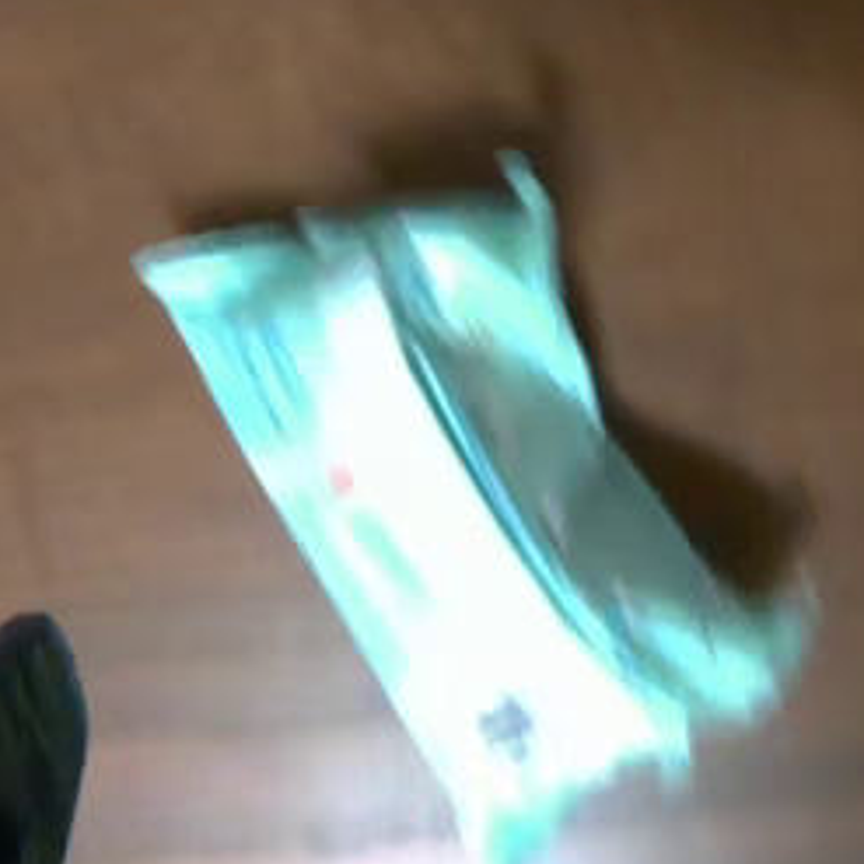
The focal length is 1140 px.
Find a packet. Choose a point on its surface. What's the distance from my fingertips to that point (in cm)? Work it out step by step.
Where the fingertips would meet: pixel (564, 688), depth ≈ 9.5 cm
Packet: pixel (557, 638), depth ≈ 21.6 cm
Forward = object depth - fingertip depth = 21.6 - 9.5 = 12.1 cm
Right of the fingertips ≈ -0.2 cm
Down from the fingertips ≈ 3.5 cm
Total distance = √(forward² + right² + down²) = √(12.1² + (-0.2)² + 3.5²) = 12.6 cm
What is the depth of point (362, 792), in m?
0.22
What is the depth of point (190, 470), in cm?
22.3
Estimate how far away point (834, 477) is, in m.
0.22
